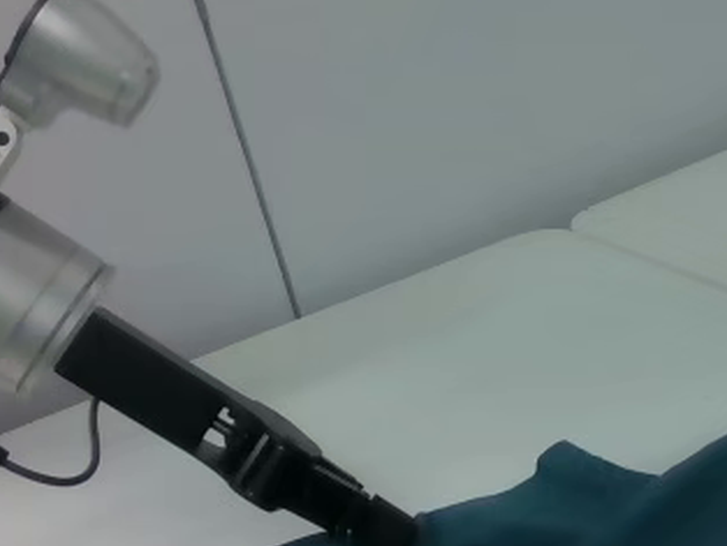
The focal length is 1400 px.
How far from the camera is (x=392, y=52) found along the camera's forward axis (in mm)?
875

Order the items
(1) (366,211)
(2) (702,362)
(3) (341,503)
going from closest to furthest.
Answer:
(3) (341,503) < (2) (702,362) < (1) (366,211)

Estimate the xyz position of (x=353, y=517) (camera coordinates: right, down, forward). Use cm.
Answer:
(-0.4, 9.2, 52.9)

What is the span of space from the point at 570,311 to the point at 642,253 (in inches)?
3.24

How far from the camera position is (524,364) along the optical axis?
28.61 inches

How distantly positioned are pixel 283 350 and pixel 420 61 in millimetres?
200

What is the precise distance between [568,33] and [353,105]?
155 mm

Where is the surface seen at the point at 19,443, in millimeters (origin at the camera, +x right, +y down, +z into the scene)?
(-192, 96, 819)

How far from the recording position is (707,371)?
65.7 cm

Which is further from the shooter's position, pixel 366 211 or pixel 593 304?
pixel 366 211

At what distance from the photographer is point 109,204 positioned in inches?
32.82

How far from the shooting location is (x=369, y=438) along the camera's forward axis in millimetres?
695

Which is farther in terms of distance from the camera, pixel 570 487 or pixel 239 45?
pixel 239 45

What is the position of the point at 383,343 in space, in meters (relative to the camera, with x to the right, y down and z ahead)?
(0.011, 0.041, 0.812)

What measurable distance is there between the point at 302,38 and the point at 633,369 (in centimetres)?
30.3

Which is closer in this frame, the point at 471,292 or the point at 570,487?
the point at 570,487

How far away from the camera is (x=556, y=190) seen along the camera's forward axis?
3.090ft

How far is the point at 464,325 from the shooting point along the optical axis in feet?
2.636

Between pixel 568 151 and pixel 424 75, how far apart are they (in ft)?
0.390

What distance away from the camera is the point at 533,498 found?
0.587 meters

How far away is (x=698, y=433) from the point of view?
603mm

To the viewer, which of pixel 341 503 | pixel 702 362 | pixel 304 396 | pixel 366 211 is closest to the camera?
pixel 341 503

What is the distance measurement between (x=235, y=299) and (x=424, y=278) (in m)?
0.119
